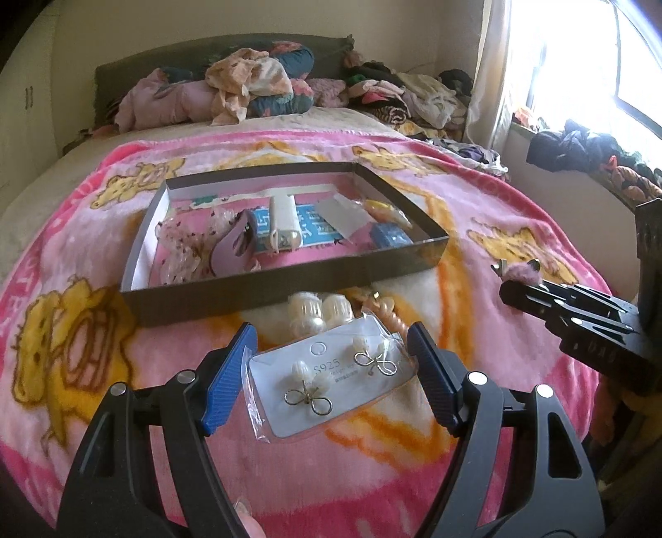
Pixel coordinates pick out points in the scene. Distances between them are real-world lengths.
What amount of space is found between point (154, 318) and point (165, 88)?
4.545 feet

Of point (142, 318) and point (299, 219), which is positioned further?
point (299, 219)

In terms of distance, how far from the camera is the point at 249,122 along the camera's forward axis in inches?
34.77

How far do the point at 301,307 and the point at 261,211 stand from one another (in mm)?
181

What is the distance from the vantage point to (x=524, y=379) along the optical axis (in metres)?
0.16

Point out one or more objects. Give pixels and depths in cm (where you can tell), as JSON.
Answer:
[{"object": "bagged white earring card", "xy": [331, 383], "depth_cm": 9.0}, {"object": "dark shallow box", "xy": [286, 290]}]

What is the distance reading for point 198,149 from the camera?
488 millimetres

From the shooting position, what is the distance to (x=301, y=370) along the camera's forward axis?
9.0 cm

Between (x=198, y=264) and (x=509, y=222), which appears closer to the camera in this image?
(x=198, y=264)

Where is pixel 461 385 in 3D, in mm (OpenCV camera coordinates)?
(41, 38, 66)

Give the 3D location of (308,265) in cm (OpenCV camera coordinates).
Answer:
(-1.6, 0.1, 18.6)

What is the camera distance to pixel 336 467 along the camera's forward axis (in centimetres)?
11.4

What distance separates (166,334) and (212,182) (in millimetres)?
240

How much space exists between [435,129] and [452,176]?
4.229 feet

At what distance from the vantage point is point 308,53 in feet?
3.44

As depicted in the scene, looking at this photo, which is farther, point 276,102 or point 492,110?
point 492,110

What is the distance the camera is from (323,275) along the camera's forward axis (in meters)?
0.20

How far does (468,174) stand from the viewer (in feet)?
1.68
